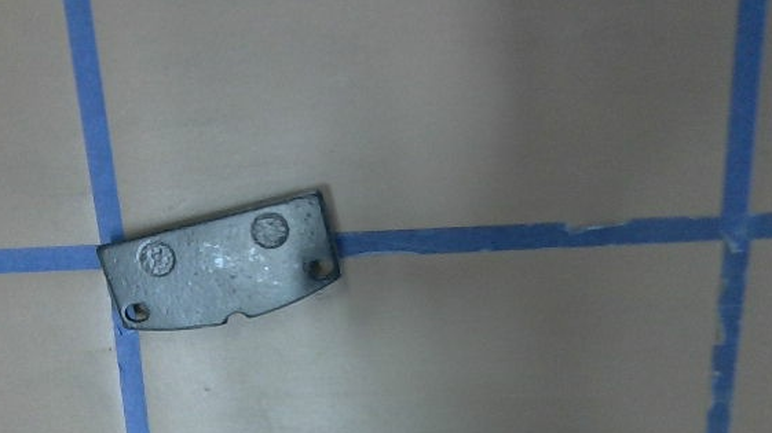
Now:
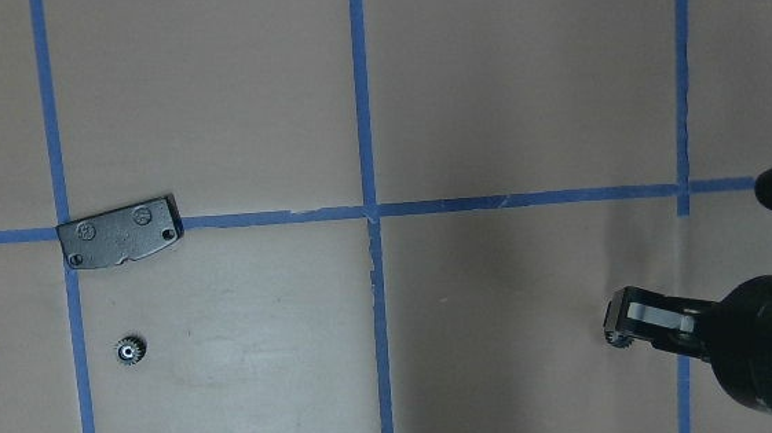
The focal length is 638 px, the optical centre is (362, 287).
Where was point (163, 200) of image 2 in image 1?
[311, 198]
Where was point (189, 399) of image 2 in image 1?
out of view
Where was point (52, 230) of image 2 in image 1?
[91, 252]
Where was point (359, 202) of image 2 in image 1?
[713, 211]
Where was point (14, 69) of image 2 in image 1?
out of view
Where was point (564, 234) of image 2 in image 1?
out of view
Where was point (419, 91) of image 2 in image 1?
out of view
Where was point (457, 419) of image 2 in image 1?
out of view
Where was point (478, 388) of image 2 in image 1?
out of view
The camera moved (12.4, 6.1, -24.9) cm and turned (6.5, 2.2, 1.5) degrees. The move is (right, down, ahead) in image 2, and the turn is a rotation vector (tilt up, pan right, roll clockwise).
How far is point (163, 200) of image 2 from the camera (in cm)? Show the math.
In image 1: (311, 198)
Lens distortion: small
Corrected for the turn = (311, 198) rotated by (-6.5, -2.2, -1.5) degrees = (285, 272)
Disparity in x = 285 − 163 = 122 px
Pixels from centre = 285 − 362 = -77 px
Depth = (focal length × move right − pixels from centre × move ahead) ÷ disparity = (638 × 12.4 − (-77) × (-24.9)) ÷ 122 = (7911.2 − 1917.3) ÷ 122 = 5993.9 ÷ 122 = 49.1 cm
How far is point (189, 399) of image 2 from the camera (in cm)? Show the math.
In image 1: out of view, so can't triangulate
Depth by eye ≈ 51.5 cm
